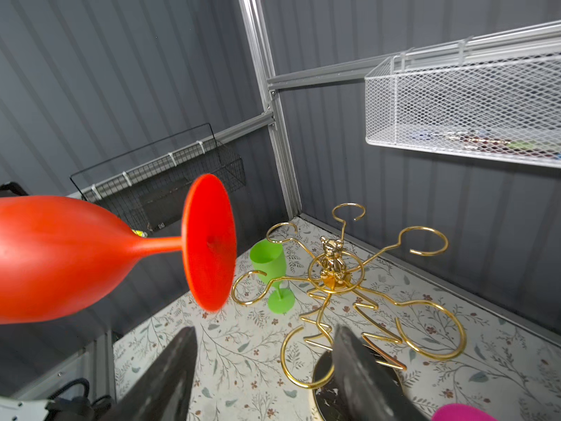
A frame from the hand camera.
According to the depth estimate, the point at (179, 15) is 57.2 cm from the camera.
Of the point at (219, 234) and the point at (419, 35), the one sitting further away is the point at (419, 35).
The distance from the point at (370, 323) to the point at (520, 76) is 46.3 cm.
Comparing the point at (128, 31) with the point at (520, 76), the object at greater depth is the point at (128, 31).
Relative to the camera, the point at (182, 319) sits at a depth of 66.0 cm.
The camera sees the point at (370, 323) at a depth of 54.1 cm.
